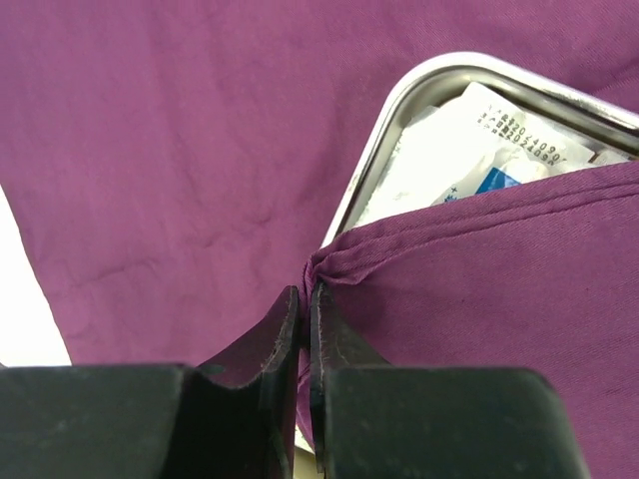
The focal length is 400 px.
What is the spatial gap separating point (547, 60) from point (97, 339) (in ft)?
1.330

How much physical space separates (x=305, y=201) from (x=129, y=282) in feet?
0.628

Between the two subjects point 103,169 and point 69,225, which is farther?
point 69,225

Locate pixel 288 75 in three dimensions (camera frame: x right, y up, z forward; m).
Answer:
(-0.019, 0.093, 0.220)

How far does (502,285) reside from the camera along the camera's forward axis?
0.479ft

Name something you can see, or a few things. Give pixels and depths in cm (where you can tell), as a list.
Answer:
- purple cloth (180, 130): 26.8 cm
- steel tray (394, 115)

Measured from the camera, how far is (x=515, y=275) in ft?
0.472

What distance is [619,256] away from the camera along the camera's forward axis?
0.445ft

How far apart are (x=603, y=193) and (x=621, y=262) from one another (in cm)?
2.6

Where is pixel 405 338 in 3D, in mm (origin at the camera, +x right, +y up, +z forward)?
(35, -40, 162)

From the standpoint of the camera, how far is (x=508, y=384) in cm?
3.2

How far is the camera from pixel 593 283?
0.139 meters

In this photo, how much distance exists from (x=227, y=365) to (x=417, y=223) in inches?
3.55

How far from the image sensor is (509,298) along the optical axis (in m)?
0.147

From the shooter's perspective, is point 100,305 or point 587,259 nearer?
point 587,259

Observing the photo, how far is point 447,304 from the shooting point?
0.504ft

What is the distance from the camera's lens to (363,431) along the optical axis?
30 millimetres

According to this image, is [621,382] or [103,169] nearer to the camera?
[621,382]
